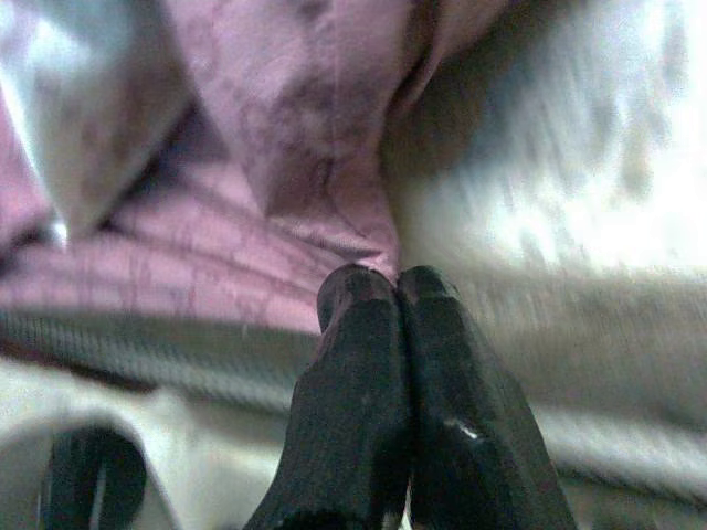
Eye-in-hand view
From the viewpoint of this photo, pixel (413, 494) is 6.5 cm away.
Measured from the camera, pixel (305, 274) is 11.5 cm away.
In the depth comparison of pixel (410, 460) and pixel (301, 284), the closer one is pixel (410, 460).
